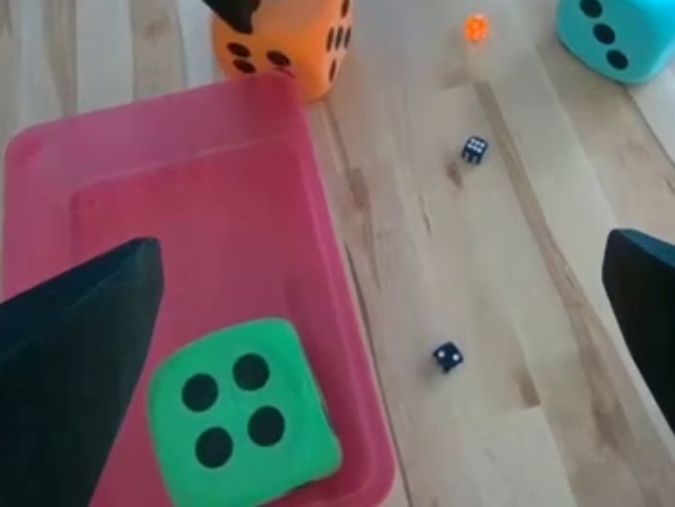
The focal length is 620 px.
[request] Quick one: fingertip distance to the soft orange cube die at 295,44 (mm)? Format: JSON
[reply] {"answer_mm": 299}
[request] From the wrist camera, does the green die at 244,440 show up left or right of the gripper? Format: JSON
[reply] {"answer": "left"}
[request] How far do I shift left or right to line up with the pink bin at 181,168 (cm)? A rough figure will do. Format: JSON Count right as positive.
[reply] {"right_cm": -12}
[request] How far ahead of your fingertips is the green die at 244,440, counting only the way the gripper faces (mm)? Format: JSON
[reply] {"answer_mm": 121}
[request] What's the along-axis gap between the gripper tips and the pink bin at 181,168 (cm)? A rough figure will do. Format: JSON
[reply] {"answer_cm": 31}
